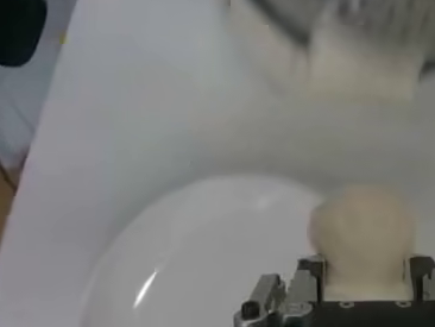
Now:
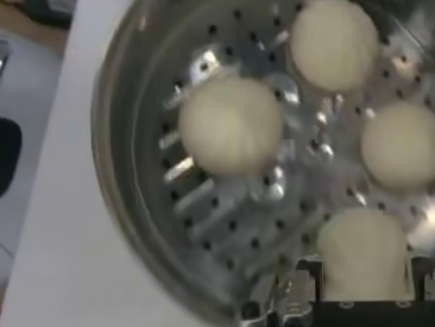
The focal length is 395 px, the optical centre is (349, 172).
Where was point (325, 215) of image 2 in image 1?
out of view
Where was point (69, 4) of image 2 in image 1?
out of view
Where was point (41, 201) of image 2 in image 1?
out of view
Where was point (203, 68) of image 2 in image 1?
out of view
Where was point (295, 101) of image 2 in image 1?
out of view
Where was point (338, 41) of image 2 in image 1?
out of view
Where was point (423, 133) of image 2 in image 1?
out of view
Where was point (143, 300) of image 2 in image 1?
[187, 90]
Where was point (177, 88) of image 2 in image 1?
out of view
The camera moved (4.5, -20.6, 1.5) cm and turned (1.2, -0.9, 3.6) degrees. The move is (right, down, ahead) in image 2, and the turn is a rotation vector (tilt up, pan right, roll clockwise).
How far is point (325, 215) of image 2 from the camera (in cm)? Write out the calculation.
Same point in image 1: out of view, so can't triangulate
Depth by eye ~ 33.4 cm
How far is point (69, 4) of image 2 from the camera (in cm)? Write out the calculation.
Same point in image 1: out of view, so can't triangulate
Depth by eye ~ 102.2 cm
